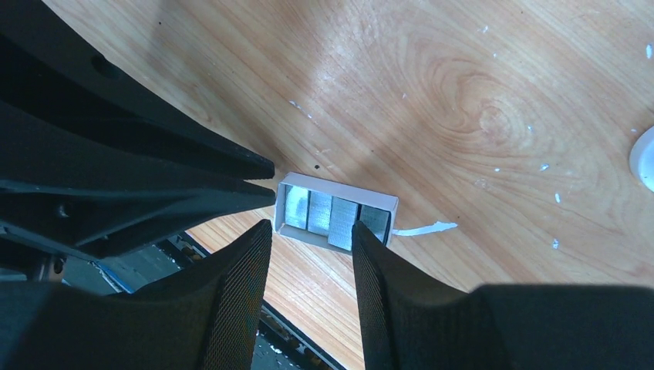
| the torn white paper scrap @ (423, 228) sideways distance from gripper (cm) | 5.2 right |
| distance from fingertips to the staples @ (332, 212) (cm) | 1.3 |
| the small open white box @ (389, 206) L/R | right |
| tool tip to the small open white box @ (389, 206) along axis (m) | 0.005 |
